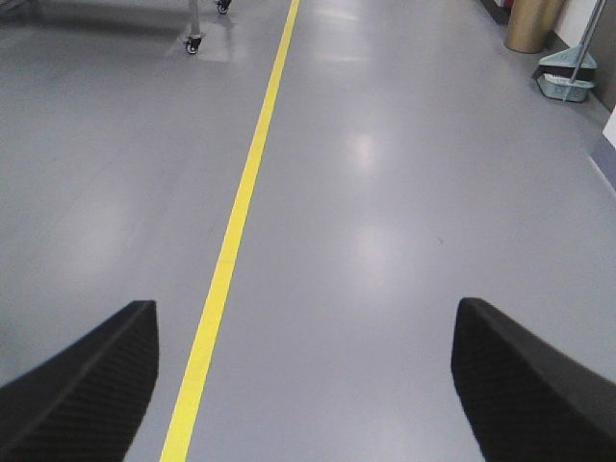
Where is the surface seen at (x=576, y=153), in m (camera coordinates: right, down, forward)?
(1.201, -0.275, 2.155)

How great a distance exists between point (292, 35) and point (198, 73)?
819 millimetres

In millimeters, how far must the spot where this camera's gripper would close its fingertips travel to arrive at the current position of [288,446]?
1087

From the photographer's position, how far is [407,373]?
1246 mm

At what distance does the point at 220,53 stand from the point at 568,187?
6.472 feet

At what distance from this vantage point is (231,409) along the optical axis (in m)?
1.144

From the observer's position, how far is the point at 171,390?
3.844 feet

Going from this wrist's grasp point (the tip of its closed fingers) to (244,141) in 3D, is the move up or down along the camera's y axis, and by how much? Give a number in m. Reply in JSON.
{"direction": "up", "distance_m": 0.347}

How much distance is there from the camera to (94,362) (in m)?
0.088

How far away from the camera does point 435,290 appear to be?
147.5 centimetres

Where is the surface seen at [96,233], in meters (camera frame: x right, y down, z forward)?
(-0.696, 0.061, 1.582)

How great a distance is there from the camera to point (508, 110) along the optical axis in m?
2.451

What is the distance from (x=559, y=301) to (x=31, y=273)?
5.241 ft

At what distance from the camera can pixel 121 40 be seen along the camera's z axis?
287.5cm

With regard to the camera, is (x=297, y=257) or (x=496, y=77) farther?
(x=496, y=77)

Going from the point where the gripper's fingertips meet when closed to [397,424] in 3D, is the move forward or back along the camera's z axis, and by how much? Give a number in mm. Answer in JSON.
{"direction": "forward", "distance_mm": 1021}

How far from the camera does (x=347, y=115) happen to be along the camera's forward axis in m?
2.301

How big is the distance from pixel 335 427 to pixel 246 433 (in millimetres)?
206

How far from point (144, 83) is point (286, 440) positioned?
197.4 cm

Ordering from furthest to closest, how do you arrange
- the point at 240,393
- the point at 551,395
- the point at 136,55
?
the point at 136,55 → the point at 240,393 → the point at 551,395

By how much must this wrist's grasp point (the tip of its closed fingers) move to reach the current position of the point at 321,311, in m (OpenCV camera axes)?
(0.041, 0.251, 1.263)

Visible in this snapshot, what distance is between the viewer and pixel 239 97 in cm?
238.8

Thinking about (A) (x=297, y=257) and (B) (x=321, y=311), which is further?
(A) (x=297, y=257)

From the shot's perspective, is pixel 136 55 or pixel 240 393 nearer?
pixel 240 393

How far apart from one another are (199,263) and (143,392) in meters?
1.426

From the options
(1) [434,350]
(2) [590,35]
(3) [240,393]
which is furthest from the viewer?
(2) [590,35]

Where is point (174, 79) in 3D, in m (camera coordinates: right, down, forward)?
(-0.697, -0.710, 2.506)
